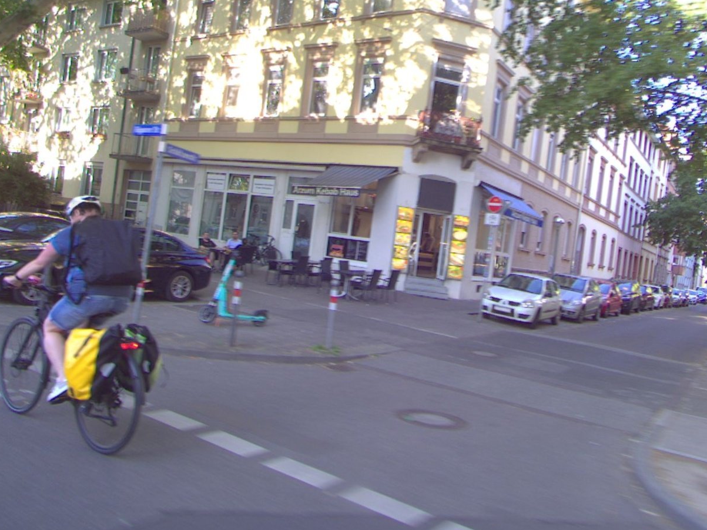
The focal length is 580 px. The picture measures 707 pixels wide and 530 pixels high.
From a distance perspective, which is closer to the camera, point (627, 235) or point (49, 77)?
point (49, 77)

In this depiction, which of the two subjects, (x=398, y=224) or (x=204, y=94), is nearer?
(x=398, y=224)

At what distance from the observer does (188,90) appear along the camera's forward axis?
2657 cm

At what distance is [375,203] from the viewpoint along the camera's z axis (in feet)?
66.0

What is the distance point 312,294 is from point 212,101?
507 inches

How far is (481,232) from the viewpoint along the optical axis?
2253 centimetres

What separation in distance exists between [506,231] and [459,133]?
6.40 metres

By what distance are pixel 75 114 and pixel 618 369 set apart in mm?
30384

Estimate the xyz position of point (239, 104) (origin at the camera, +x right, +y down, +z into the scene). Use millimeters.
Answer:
(-4660, -6405, 24346)

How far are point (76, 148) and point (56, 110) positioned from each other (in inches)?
130

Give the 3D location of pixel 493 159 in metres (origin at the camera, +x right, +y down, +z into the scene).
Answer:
(5.21, -3.76, 21.07)

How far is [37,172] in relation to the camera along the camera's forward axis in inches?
1060

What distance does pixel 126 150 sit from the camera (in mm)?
28797

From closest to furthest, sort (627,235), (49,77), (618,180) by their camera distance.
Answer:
(49,77), (618,180), (627,235)

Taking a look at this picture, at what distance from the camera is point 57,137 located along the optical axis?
3241 centimetres

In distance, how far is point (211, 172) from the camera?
992 inches

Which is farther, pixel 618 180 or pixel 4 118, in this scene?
pixel 618 180

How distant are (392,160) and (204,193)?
9.51 meters

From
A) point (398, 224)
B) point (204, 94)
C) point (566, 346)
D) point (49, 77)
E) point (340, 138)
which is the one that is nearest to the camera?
point (566, 346)

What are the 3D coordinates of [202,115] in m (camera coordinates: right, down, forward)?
(-6.50, -6.26, 25.72)

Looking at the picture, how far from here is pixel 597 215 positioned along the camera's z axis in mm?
34653

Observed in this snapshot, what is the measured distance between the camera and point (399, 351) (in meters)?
9.61

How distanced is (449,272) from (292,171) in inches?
286
